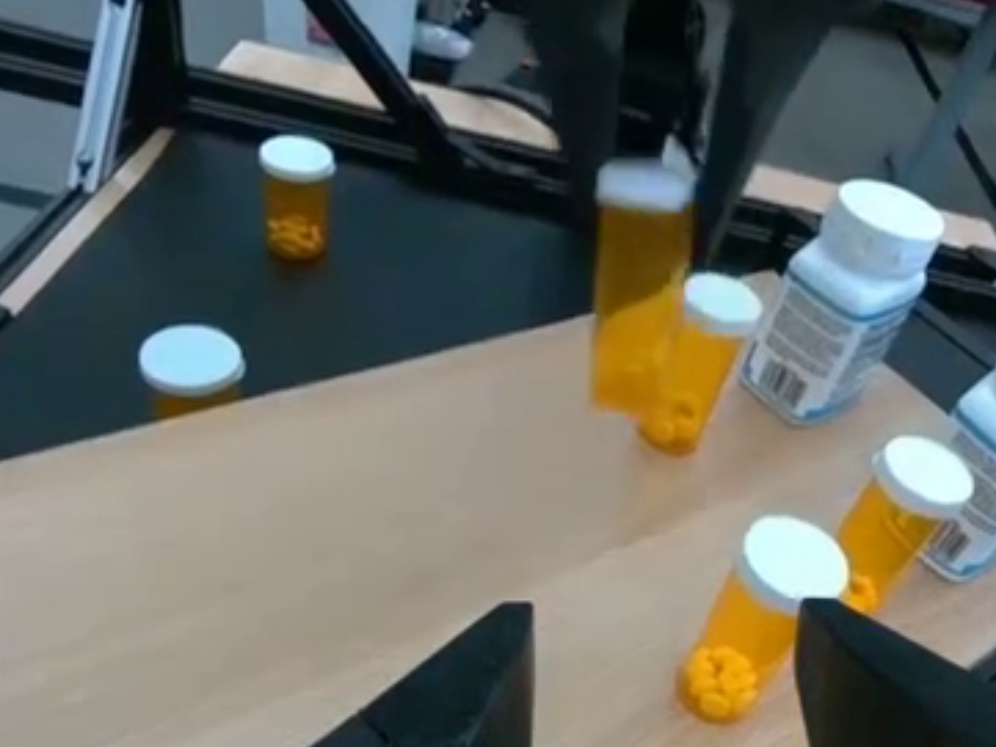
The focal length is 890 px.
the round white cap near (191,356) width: 4.5 centimetres
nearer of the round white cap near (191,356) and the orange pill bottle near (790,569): the orange pill bottle
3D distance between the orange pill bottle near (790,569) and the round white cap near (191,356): 32.2 centimetres
